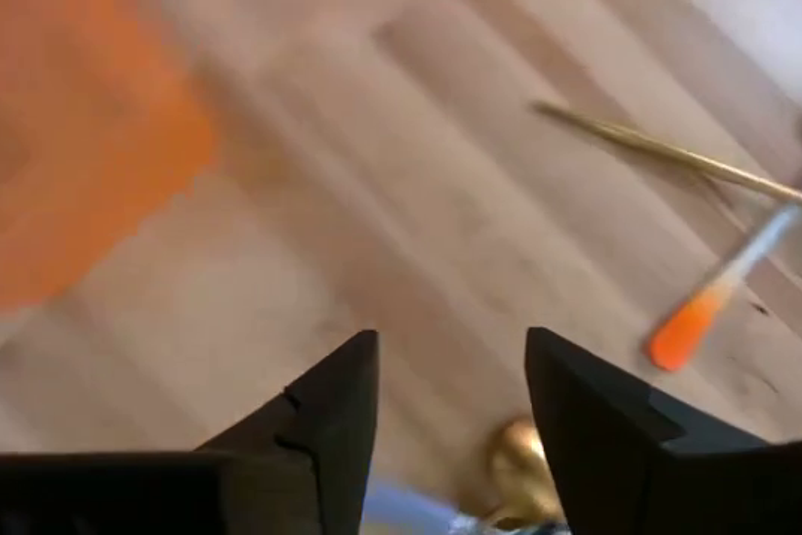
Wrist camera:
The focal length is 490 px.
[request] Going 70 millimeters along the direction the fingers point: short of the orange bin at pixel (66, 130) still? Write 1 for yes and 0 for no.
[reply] 1
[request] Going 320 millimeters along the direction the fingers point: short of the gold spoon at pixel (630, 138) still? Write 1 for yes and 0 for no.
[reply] 0
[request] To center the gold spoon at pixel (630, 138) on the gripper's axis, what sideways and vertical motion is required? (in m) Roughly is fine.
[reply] In the end effector's frame, pointing the fingers straight at the gold spoon at pixel (630, 138) calls for a shift of 0.09 meters to the right and 0.03 meters up.
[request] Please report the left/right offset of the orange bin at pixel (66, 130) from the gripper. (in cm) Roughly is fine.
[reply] My estimate is 16 centimeters to the left.
